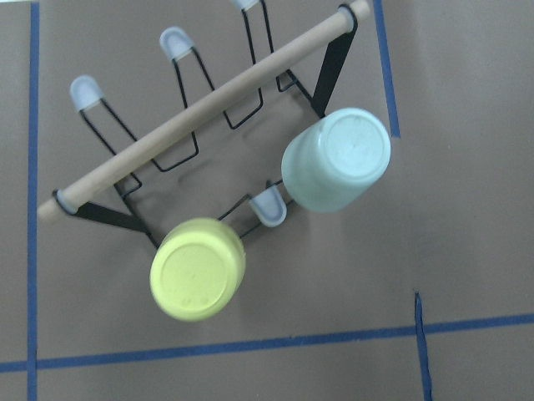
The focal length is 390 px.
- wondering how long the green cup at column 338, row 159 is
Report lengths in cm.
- 9.7 centimetres.
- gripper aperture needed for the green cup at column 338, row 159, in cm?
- 6.4 centimetres.
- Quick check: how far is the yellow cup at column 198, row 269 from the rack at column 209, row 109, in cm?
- 10.7 centimetres.
